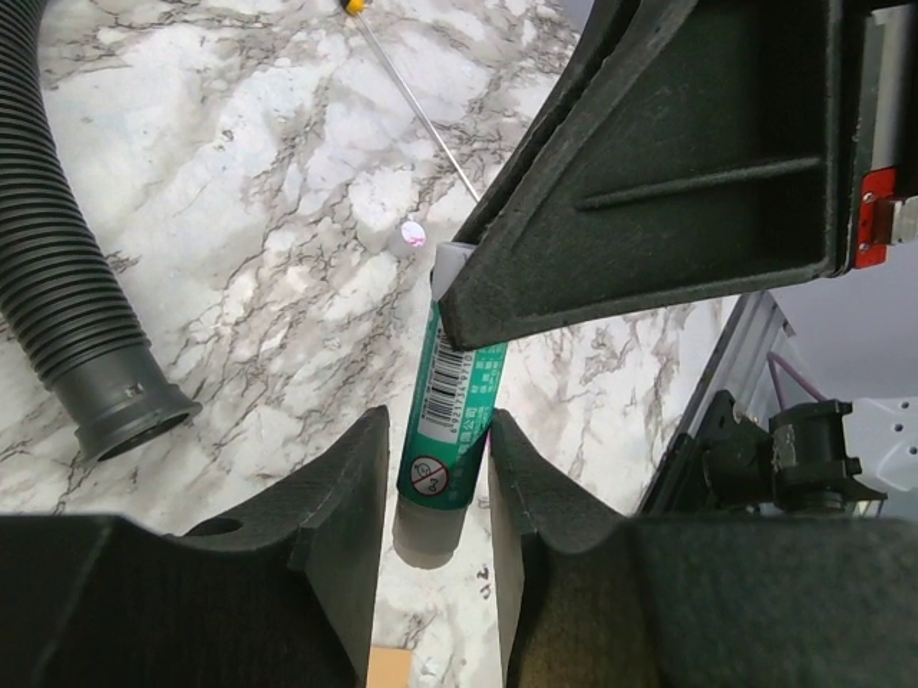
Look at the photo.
<question>How far forward along the approach axis does the thin metal rod at 365,27 sit relative to the gripper's fingertips, in inches?</question>
<answer>Roughly 15.8 in.</answer>
<question>How far does the hand need to go straight ahead to be even with the black ribbed hose, in inches?</question>
<answer>Roughly 3.4 in.</answer>
<question>Exercise: find the lateral displacement from the fingertips to the green glue stick. [inches]</question>
<answer>Right by 0.2 in.</answer>
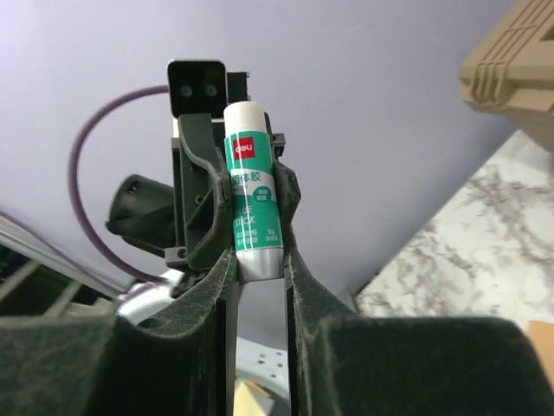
<question>How far forward along the approach axis does the tan toolbox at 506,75 sit relative to the gripper's fingertips, in inches?</question>
<answer>Roughly 11.4 in.</answer>
<question>Exercise: find the lateral displacement from the fingertips to the tan toolbox. [inches]</question>
<answer>Right by 10.7 in.</answer>
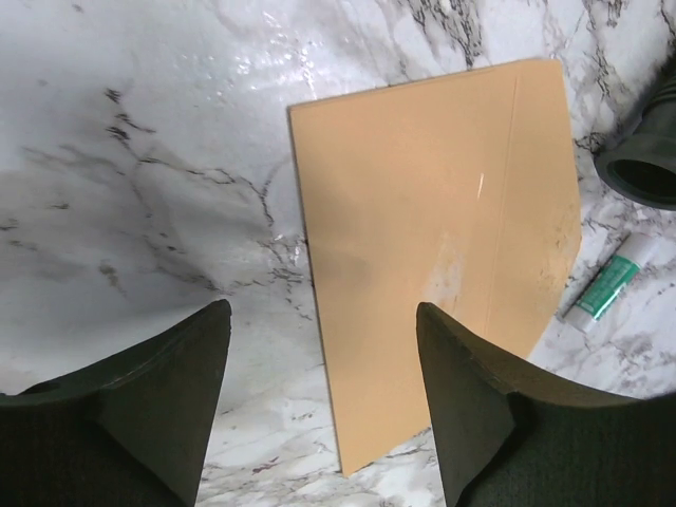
<question>How far forward along the approach axis does the green-and-white glue stick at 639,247 sit relative to the gripper's fingertips, in inches?</question>
<answer>Roughly 4.5 in.</answer>
<question>Exercise: find the lateral displacement from the fingertips to the green-and-white glue stick. [inches]</question>
<answer>Right by 8.7 in.</answer>
